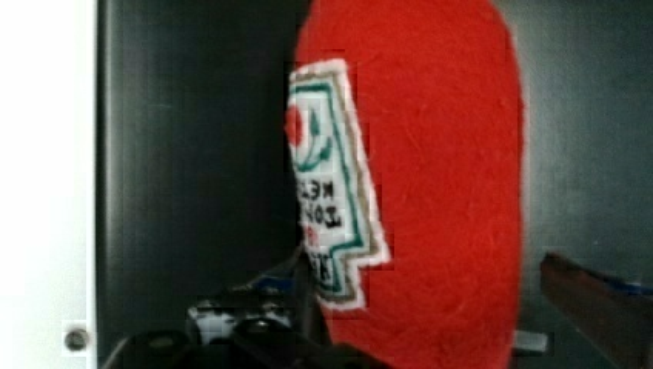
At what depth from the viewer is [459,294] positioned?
0.483 ft

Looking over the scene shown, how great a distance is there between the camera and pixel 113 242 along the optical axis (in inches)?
7.58

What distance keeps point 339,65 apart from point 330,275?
6.5 cm

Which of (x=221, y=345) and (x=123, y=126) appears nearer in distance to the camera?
(x=221, y=345)

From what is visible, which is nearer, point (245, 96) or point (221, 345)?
point (221, 345)

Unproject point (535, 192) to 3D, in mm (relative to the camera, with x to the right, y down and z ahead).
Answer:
(83, 6, 197)

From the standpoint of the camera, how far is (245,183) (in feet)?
0.63

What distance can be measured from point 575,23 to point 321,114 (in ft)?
0.40

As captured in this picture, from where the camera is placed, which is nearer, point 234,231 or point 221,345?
point 221,345

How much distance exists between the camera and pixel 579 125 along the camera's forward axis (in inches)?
7.69

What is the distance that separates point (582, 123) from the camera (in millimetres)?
195

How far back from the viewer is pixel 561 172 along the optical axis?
196mm

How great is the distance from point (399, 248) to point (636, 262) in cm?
11.8

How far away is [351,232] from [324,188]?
0.02 meters

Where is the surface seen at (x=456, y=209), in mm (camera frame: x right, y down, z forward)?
(38, 10, 148)

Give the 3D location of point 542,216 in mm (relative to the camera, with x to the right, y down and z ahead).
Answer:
(86, 15, 197)

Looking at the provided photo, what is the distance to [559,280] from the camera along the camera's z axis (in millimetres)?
153

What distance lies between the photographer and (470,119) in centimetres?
14.9

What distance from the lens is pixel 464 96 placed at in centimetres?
14.8

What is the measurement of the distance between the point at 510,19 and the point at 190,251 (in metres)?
0.16

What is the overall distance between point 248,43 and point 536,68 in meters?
0.12
